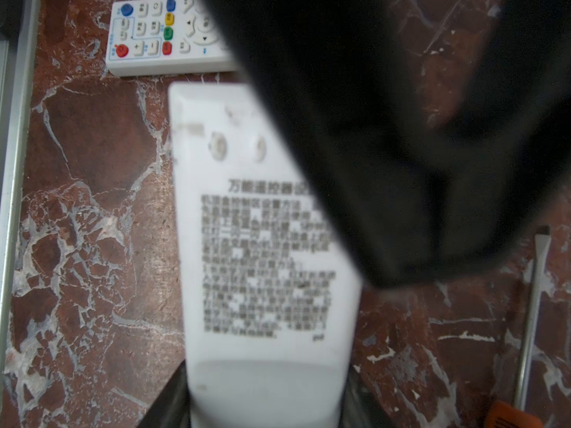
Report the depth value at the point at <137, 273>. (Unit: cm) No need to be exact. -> 16 centimetres
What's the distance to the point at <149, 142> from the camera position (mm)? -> 180 millimetres
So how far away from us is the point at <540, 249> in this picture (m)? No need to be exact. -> 0.17 metres
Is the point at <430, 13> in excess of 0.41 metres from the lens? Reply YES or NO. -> NO
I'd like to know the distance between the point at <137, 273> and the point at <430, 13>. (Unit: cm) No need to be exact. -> 27 centimetres
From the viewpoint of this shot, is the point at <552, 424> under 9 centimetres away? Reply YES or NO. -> NO
